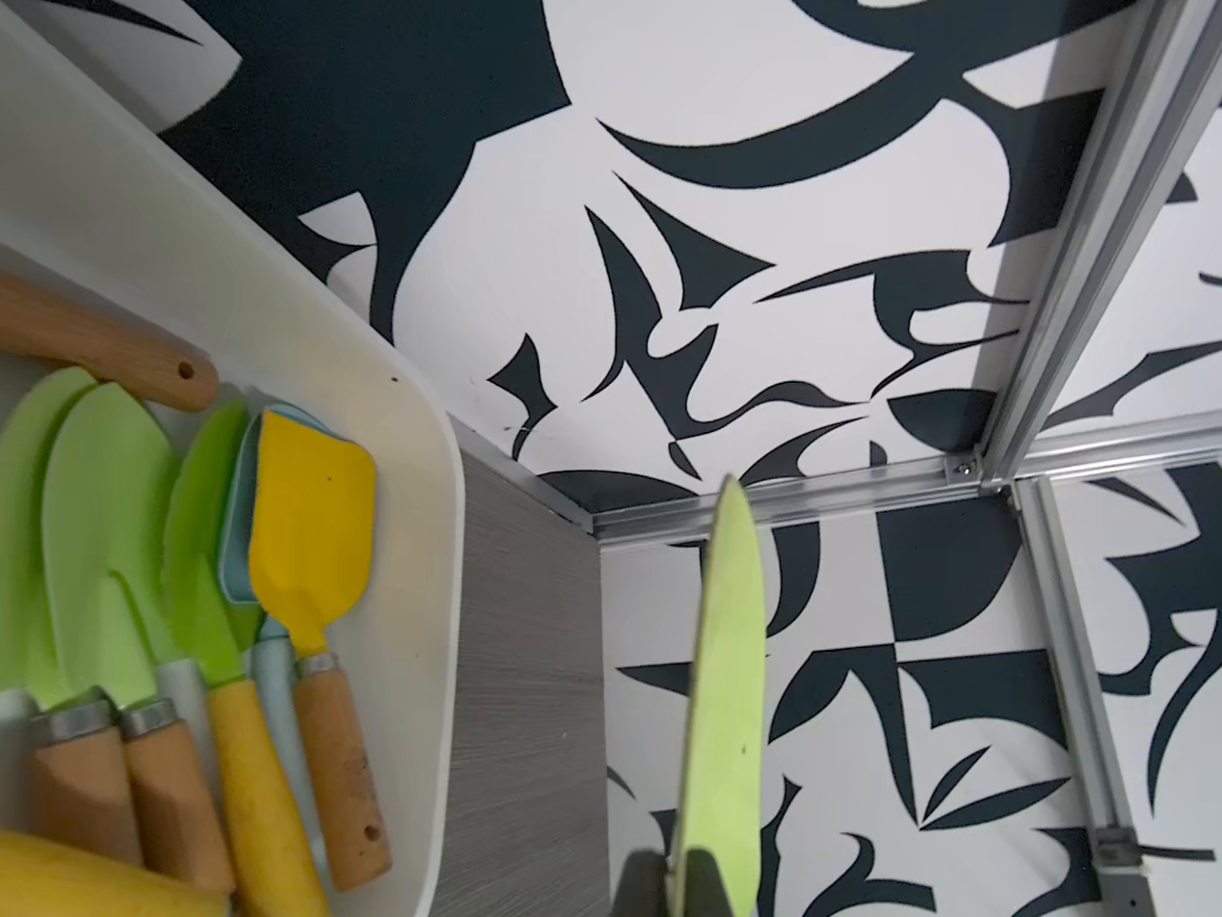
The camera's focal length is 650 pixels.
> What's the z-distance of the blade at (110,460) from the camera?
21.4 centimetres
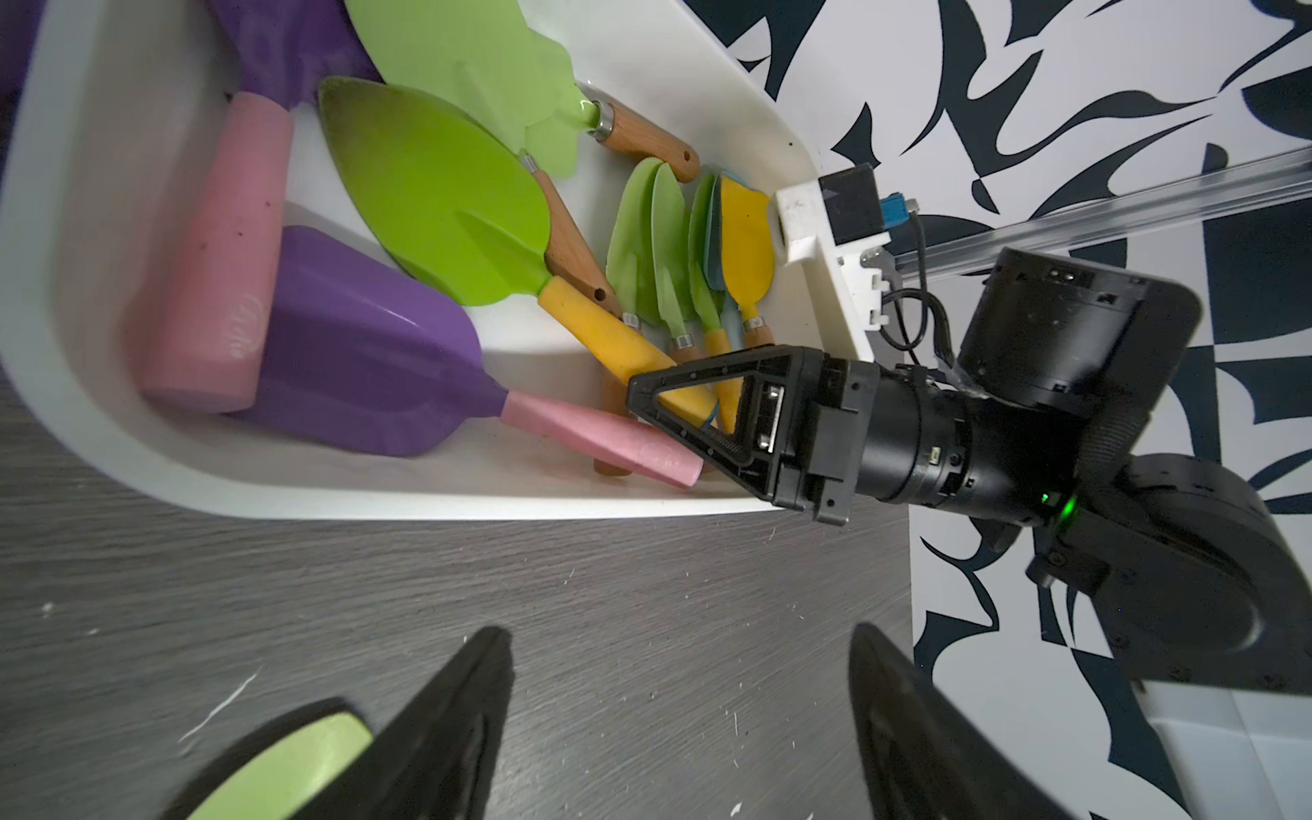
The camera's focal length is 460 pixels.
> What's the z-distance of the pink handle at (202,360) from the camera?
13.2 centimetres
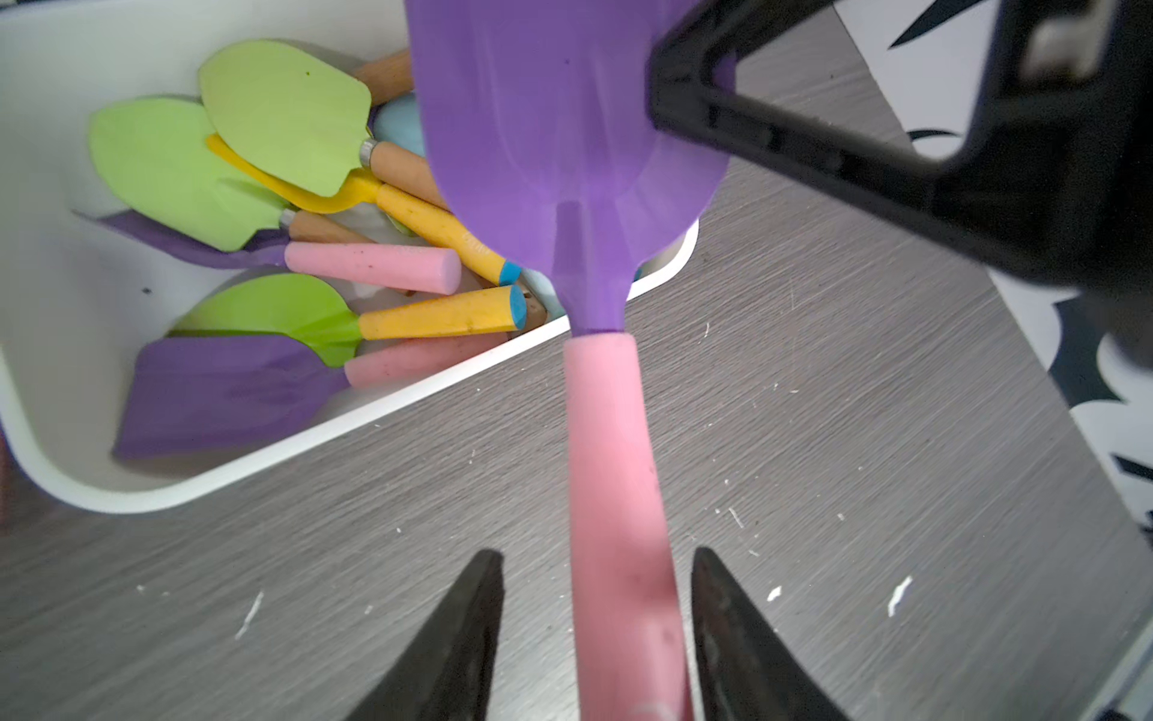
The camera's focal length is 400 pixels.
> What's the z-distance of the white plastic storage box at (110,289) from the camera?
22.8 centimetres
